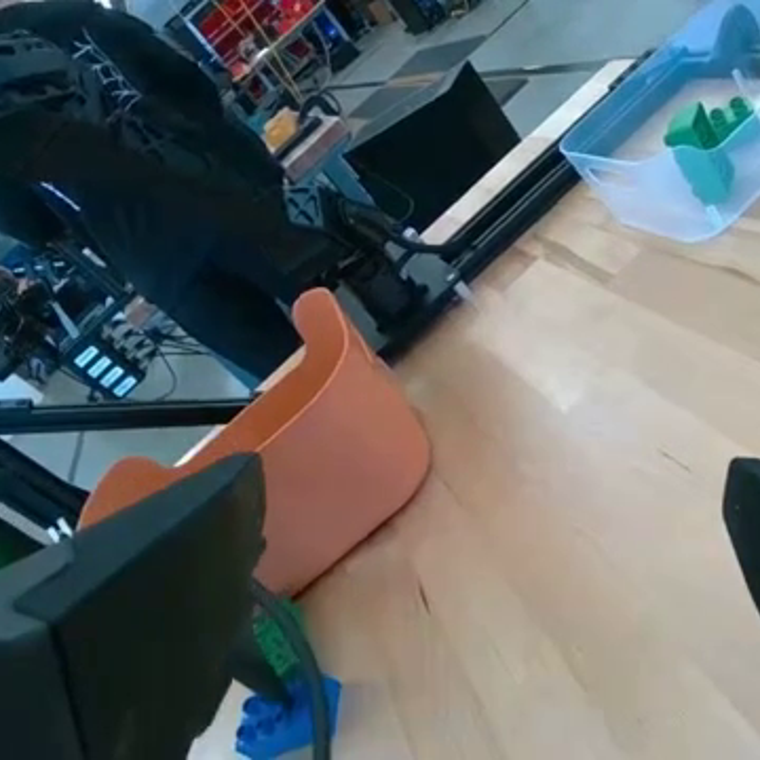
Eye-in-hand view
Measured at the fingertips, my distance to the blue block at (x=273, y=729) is 36 cm.
